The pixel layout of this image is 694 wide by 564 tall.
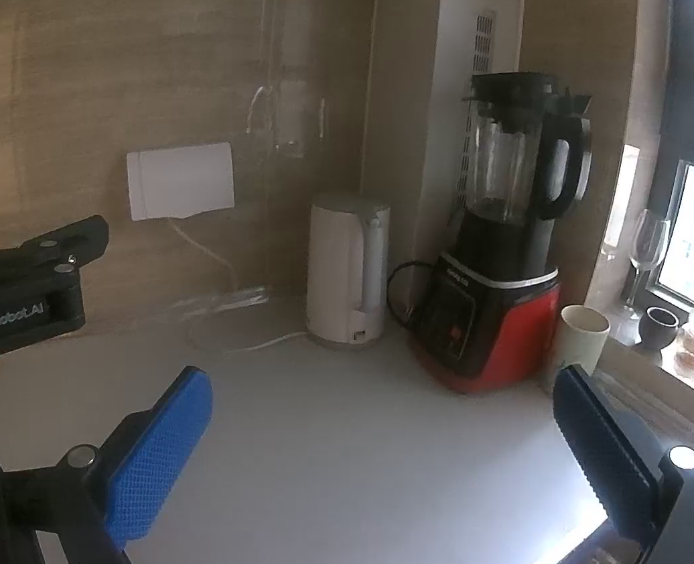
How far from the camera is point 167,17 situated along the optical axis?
0.53 metres

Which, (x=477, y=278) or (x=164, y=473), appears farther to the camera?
(x=477, y=278)

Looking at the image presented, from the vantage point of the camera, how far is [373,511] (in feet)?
1.40

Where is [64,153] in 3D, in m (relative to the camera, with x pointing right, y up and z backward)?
(-0.482, 0.202, -0.551)

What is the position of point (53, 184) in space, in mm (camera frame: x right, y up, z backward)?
(-510, 154, -562)

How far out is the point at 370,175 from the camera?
0.80m

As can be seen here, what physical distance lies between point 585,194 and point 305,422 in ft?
1.84

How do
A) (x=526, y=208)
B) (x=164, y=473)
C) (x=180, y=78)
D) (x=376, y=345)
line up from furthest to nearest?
(x=376, y=345), (x=180, y=78), (x=526, y=208), (x=164, y=473)

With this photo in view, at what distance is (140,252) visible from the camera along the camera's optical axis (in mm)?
688

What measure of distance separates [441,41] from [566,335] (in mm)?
498

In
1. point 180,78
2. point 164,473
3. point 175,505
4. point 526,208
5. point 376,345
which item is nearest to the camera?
point 164,473

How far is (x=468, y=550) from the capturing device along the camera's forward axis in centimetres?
36.9

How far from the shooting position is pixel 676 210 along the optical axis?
0.58 meters

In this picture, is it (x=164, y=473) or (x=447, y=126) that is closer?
(x=164, y=473)

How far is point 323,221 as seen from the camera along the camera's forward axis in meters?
0.63

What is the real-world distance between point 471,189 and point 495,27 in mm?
306

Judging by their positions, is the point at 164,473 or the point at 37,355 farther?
the point at 37,355

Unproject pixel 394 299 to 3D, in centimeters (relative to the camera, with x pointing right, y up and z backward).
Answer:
(8.9, -3.3, -77.4)

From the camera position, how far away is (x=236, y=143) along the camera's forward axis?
68.4cm

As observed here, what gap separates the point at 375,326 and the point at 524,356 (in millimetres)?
257

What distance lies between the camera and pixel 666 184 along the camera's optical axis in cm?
55.7

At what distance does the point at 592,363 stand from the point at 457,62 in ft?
1.74

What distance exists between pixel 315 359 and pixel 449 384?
0.733 feet
